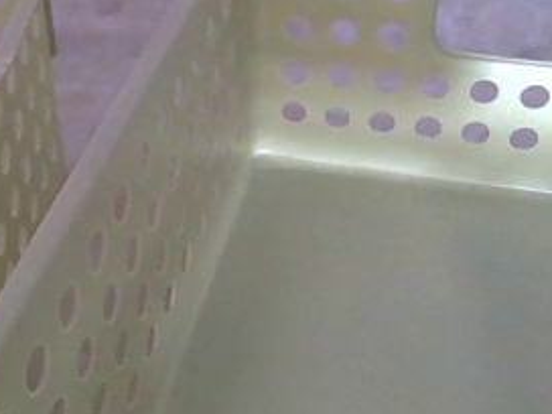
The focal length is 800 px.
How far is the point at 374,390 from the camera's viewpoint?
21.6 centimetres

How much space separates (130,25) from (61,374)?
0.796 feet

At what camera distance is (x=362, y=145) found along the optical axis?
10.84 inches

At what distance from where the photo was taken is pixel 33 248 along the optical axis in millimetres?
140

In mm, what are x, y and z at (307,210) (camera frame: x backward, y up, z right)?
(-266, -1, 10)

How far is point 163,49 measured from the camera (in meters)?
0.188

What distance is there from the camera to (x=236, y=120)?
262 mm

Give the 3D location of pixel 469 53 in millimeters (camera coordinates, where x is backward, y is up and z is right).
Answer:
(-249, 46, 57)

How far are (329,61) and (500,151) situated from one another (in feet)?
0.202

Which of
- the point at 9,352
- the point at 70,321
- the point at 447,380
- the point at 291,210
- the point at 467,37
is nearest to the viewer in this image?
the point at 9,352

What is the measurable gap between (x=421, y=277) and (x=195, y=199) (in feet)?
0.234

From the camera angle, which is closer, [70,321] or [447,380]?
[70,321]

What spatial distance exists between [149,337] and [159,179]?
4.1 centimetres

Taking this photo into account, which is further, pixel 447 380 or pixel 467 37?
pixel 467 37

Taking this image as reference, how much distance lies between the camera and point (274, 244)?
25.4 centimetres

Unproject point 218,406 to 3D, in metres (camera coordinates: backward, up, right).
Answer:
(-0.211, -0.053, -0.016)

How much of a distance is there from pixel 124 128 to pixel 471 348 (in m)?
0.117

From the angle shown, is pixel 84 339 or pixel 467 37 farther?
pixel 467 37

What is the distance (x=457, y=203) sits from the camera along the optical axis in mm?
269

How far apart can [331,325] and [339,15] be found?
0.094 m

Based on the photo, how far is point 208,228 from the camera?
24.4 centimetres

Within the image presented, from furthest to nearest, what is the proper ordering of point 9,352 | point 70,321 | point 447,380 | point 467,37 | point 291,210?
1. point 467,37
2. point 291,210
3. point 447,380
4. point 70,321
5. point 9,352

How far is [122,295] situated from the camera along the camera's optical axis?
176mm
